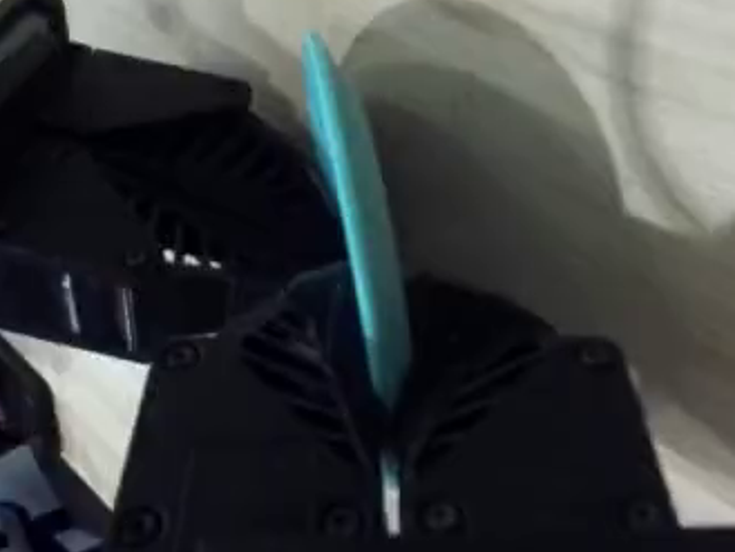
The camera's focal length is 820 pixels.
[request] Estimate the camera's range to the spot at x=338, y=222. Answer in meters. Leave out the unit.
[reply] 0.238
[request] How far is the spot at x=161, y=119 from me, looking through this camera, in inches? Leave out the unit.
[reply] 9.1
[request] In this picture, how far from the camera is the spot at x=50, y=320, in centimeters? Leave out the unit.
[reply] 21.1
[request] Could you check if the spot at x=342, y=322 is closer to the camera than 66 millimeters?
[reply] no
